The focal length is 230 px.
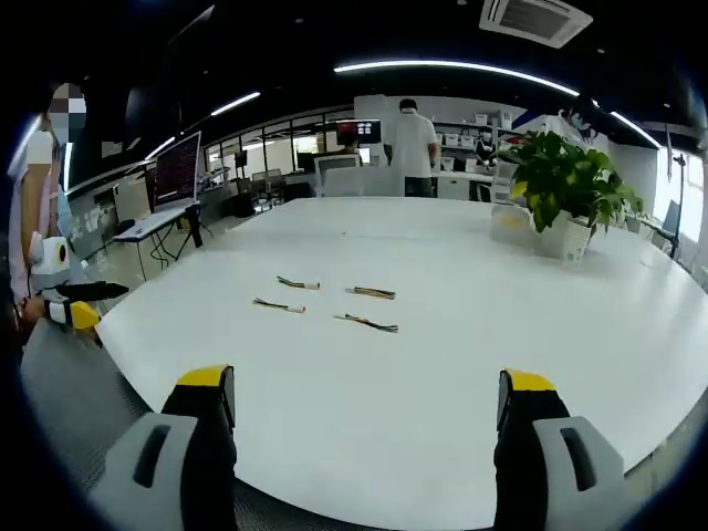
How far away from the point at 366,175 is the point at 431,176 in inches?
68.81

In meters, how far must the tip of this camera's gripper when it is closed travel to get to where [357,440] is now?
0.10

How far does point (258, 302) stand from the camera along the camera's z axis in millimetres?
363

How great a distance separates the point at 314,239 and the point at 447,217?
466 mm

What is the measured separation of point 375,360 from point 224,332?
0.22 metres

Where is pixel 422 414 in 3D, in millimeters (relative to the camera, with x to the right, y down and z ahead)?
(56, 137, 184)

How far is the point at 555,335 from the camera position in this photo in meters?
0.24

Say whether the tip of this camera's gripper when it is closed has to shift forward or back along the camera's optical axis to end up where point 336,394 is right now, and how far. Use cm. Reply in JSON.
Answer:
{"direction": "forward", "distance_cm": 8.4}

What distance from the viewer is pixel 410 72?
377.8 cm

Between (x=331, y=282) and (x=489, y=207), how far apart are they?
0.89 metres

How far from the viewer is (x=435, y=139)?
2313 millimetres

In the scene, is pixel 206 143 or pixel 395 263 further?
pixel 206 143

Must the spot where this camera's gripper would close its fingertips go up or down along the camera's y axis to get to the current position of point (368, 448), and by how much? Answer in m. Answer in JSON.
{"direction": "down", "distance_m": 0.099}

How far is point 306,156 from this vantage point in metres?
4.85

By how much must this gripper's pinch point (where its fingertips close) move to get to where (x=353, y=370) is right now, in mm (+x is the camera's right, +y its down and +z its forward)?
(-22, 57, 113)

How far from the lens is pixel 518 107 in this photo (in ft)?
13.06

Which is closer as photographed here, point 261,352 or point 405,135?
point 261,352

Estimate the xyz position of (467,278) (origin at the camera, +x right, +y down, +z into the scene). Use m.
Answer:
(0.192, 0.018, 0.400)

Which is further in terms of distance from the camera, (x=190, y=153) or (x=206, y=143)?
(x=206, y=143)

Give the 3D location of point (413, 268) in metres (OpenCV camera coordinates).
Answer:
(0.098, 0.000, 0.447)

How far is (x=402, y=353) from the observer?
0.26 m

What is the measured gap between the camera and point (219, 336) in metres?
0.28

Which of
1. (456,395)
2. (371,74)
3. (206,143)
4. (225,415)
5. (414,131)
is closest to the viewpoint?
(225,415)

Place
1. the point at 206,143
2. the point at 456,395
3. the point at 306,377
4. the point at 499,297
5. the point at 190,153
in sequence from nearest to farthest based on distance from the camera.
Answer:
the point at 456,395 → the point at 306,377 → the point at 499,297 → the point at 190,153 → the point at 206,143

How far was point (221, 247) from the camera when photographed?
0.63 m

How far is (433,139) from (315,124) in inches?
163.24

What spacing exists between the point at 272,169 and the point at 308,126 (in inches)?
60.40
